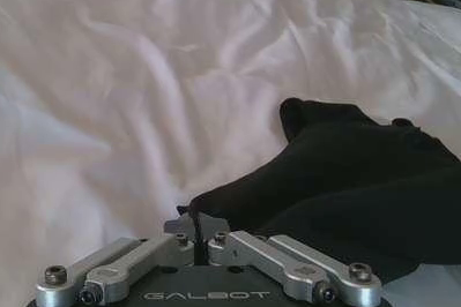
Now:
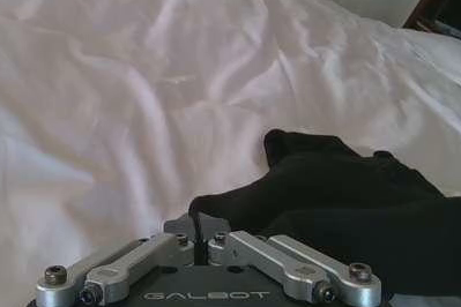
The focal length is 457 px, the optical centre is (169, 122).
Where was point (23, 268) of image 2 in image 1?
[42, 239]
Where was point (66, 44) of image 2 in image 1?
[74, 10]
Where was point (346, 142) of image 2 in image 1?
[363, 110]
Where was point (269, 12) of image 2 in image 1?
out of view
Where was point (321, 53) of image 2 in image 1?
[330, 23]
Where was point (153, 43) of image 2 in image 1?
[161, 11]
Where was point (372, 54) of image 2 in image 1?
[380, 25]
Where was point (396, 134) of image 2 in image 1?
[410, 104]
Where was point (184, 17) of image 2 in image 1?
out of view
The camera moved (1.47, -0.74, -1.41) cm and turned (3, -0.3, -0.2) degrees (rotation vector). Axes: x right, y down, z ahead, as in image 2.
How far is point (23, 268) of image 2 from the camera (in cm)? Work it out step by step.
Match in image 1: (42, 239)
Lens distortion: small
Without the rotation = (42, 239) rotated by (-3, 0.3, 0.2) degrees = (42, 264)
Shift in x = 42 - 23 = 19 px
Pixels from centre = 42 - 169 = -127 px
Depth = (focal length × move right - pixels from centre × move ahead) / shift = (457 × 1.47 - (-127) × (-1.41)) / 19 = (671.79 - 179.07) / 19 = 492.72 / 19 = 25.9 cm
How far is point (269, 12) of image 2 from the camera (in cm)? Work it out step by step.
Match in image 1: out of view, so can't triangulate
Depth by eye ≈ 100.5 cm
